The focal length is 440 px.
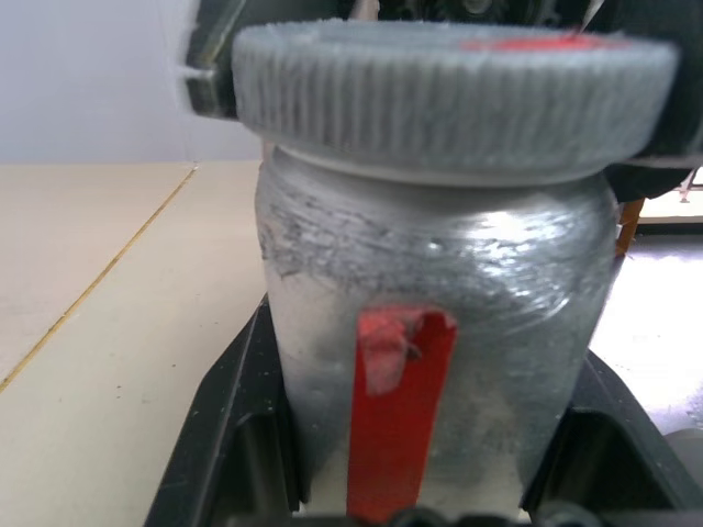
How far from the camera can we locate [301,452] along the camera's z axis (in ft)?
0.21

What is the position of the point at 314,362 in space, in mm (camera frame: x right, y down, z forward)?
(-5, 13, 56)

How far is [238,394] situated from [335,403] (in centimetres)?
1.5

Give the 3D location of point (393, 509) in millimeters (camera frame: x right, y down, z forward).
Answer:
(6, 35, 62)

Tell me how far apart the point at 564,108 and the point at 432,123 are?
0.01 m

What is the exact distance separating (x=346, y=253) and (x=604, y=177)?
0.04 m

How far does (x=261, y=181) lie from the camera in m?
0.06

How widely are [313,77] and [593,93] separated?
3.1cm

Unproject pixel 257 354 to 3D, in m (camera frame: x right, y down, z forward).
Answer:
(-0.015, 0.014, 0.067)

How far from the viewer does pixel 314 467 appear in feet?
0.21

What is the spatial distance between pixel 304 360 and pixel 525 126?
3.9 cm

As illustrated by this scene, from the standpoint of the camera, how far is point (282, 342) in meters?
0.06

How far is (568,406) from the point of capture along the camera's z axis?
0.06m

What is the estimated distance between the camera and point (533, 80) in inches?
1.81

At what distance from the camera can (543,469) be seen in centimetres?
6.4

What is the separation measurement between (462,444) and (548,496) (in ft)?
0.07

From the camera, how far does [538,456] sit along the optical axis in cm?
6.2

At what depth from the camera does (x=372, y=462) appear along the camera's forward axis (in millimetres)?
58
